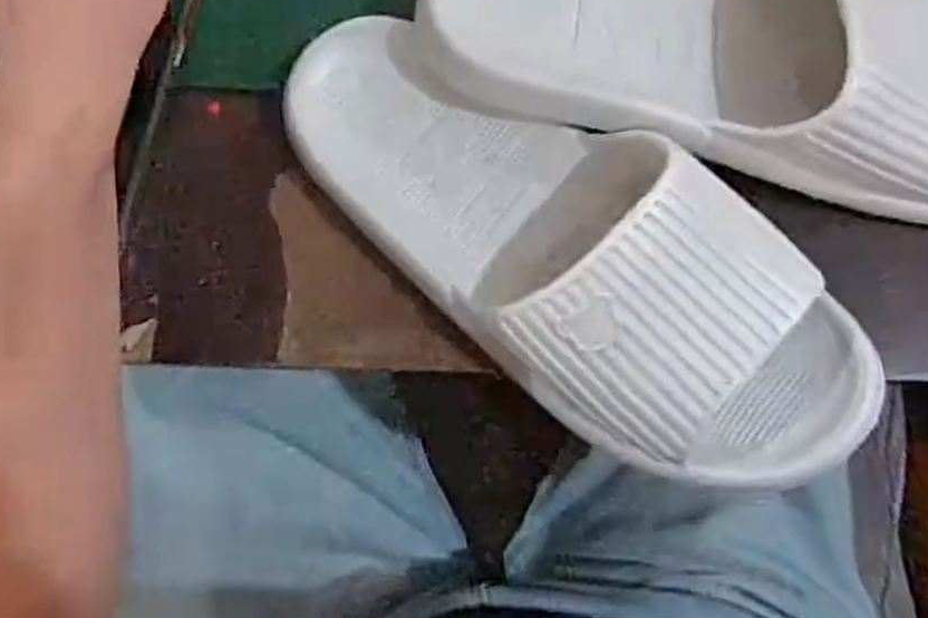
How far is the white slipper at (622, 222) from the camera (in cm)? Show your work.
Opposite edges: (331, 26), (836, 465)
Physical span parallel to the image plane ≈ 27.1 cm
Apparent span = √((836 − 331)² + (465 − 26)²) = 669 px
Focal length ≈ 890 px
Distance = focal length × physical span ÷ apparent span = 890 × 27.1 ÷ 669 = 36.1 cm
